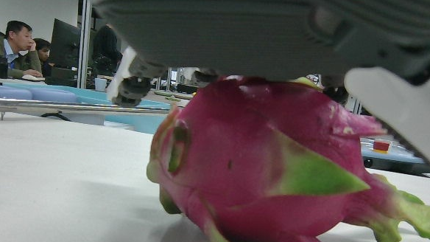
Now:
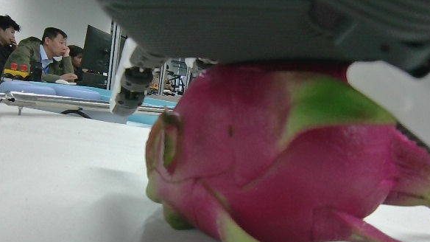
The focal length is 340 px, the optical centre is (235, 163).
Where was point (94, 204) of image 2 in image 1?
[92, 205]
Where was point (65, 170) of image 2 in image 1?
[59, 175]
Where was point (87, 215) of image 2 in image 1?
[89, 215]
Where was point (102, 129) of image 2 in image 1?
[84, 132]
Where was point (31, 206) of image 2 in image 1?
[39, 209]
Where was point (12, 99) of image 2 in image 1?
out of view
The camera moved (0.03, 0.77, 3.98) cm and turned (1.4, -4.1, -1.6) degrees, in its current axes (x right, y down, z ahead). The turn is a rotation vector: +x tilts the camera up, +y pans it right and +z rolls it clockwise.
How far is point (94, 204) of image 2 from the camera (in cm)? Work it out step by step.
Same point in image 1: (92, 205)
Lens distortion: small
Without the rotation = (92, 205) rotated by (-1.4, 4.1, 1.6) degrees = (118, 209)
Disparity in x = 118 - 94 = 24 px
Pixels from centre = 118 - 235 = -117 px
Depth = (focal length · move right - pixels from centre · move ahead) / disparity = (340 · 0.03 - (-117) · 3.98) / 24 = (10.2 - (-465.66)) / 24 = 475.86 / 24 = 19.8 cm
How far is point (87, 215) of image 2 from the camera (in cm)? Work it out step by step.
Same point in image 1: (89, 215)
Lens distortion: small
Without the rotation = (89, 215) rotated by (-1.4, 4.1, 1.6) degrees = (115, 218)
Disparity in x = 115 - 87 = 28 px
Pixels from centre = 115 - 235 = -120 px
Depth = (focal length · move right - pixels from centre · move ahead) / disparity = (340 · 0.03 - (-120) · 3.98) / 28 = (10.2 - (-477.6)) / 28 = 487.8 / 28 = 17.4 cm
